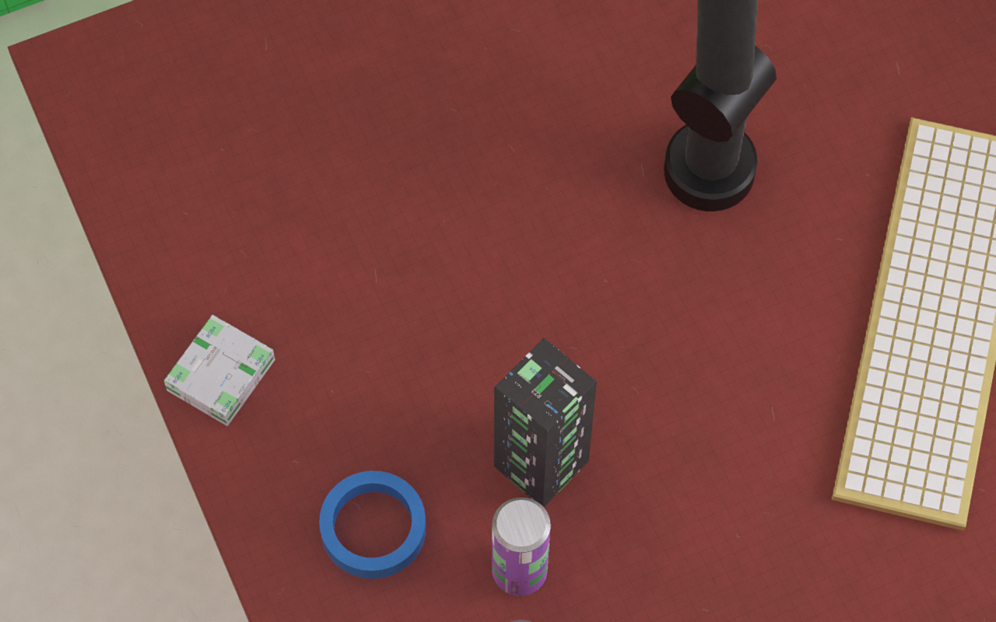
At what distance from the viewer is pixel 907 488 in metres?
2.351

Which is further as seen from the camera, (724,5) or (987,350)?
(987,350)

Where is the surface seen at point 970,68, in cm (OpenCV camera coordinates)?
(50.0, -25.6, 257.0)

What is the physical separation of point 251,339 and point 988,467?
73.5cm

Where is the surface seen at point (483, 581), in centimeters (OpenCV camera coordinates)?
(-1.4, 25.9, 232.7)

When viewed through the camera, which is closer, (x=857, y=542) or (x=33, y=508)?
(x=857, y=542)

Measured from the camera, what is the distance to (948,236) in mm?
2466

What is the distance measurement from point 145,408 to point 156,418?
21 mm

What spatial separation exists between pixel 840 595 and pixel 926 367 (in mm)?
252

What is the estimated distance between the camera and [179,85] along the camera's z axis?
2557mm

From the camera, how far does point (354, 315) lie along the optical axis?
244.6 cm

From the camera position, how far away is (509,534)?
7.236ft

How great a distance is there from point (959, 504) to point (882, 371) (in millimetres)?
156

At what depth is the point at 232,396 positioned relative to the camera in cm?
237.9

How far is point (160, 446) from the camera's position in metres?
3.226

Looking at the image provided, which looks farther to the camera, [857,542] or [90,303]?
[90,303]

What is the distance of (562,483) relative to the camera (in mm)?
2352

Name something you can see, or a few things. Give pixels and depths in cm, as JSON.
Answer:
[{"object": "keyboard", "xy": [927, 335], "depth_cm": 242.0}, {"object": "box", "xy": [543, 422], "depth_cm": 218.2}]
